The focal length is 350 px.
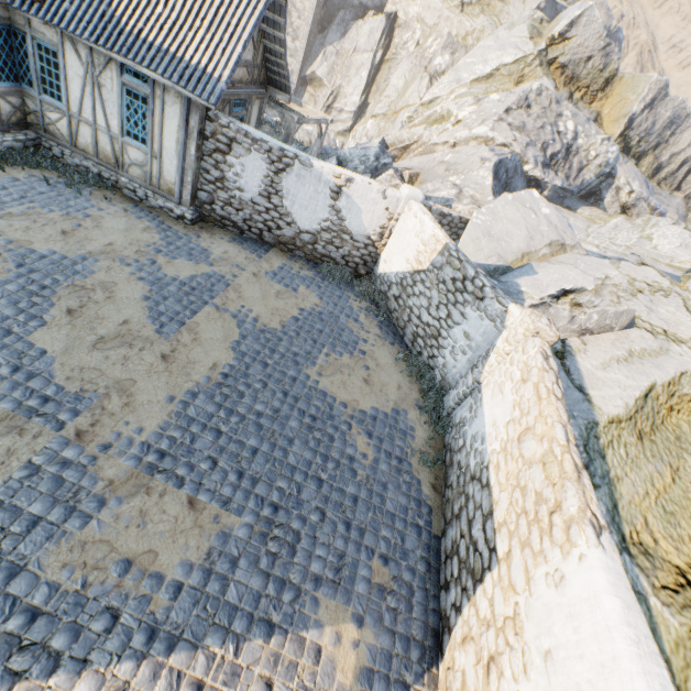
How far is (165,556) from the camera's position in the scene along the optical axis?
470 cm

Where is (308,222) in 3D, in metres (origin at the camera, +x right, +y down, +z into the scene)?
(-1.16, -3.86, 11.11)

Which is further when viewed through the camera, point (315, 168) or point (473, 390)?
point (315, 168)

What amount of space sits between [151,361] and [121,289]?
219cm

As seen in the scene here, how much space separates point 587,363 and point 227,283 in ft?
29.3

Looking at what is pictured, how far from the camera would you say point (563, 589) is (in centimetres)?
378

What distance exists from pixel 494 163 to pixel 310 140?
40.5ft

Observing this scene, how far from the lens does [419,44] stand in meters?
31.6

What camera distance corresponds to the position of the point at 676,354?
823 centimetres

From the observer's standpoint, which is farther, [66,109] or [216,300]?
[66,109]

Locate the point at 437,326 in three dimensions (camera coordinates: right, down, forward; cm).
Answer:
(248, -51, 952)

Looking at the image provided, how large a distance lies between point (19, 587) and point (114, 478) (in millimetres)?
1441

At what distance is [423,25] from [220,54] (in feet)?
108

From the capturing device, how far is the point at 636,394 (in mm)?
7168

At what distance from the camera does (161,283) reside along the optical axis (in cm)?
837

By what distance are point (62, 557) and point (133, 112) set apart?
10254mm

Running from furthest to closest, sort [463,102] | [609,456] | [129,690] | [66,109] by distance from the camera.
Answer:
[463,102]
[66,109]
[609,456]
[129,690]

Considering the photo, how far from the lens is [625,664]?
2.95m

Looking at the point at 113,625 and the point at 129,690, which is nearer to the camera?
the point at 129,690

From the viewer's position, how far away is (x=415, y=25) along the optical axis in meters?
31.8

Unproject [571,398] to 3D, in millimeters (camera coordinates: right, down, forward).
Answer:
(4517, 1071, 7046)

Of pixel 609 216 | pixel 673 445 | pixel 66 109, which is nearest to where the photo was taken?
pixel 673 445

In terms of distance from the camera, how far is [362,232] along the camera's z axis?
37.0 ft
